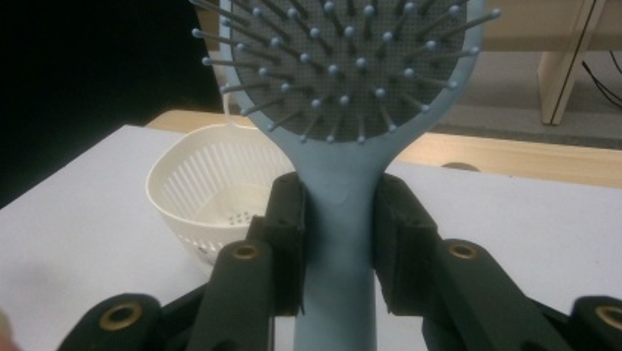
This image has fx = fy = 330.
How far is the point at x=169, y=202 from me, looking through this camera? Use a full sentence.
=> The point at x=169, y=202 has a depth from the camera of 11.2in.
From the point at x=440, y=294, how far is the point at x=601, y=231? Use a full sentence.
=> The actual distance between the point at x=440, y=294 and the point at x=601, y=231 is close to 11.8in.
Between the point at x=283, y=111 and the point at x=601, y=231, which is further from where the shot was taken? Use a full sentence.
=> Between the point at x=601, y=231 and the point at x=283, y=111, the object deeper in the scene is the point at x=601, y=231.
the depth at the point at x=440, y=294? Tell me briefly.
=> The point at x=440, y=294 sits 2.8in from the camera.
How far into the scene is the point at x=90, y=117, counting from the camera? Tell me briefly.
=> The point at x=90, y=117 appears at a camera distance of 42.3in.
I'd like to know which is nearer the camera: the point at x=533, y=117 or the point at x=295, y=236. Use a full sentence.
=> The nearer to the camera, of the point at x=533, y=117 and the point at x=295, y=236, is the point at x=295, y=236.
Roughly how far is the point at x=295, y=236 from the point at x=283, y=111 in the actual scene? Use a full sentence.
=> A string stretched from the point at x=295, y=236 to the point at x=283, y=111 would measure 1.3in.
